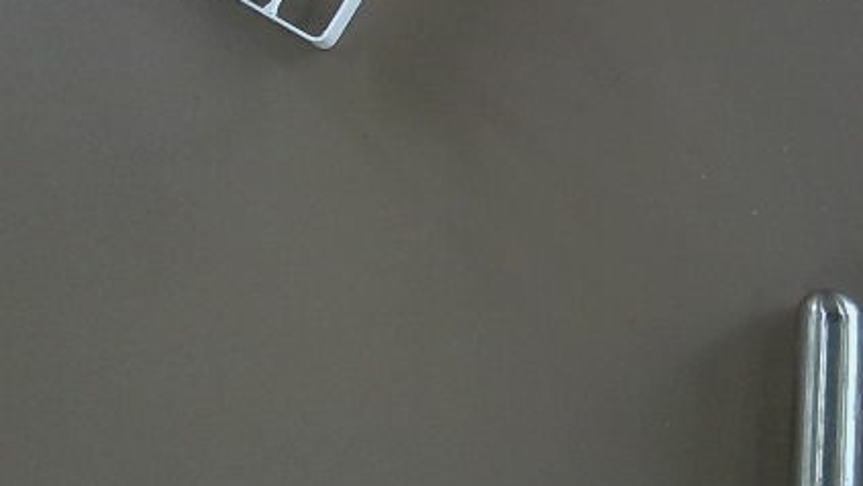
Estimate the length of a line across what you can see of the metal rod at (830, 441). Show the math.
True span ≈ 2.2 cm
Opposite edges: (797, 440), (860, 442)
Apparent span = √((860 - 797)² + (442 - 440)²) = 63 px
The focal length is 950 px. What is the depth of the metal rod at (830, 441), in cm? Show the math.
Distance = focal length × true span / apparent span = 950 × 2.2 / 63 = 33.2 cm
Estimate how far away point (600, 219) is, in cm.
37.1
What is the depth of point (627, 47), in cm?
38.1
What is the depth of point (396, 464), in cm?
36.0
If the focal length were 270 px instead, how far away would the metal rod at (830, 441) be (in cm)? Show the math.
Distance = focal length × true span / apparent span = 270 × 2.2 / 63 = 9.4 cm
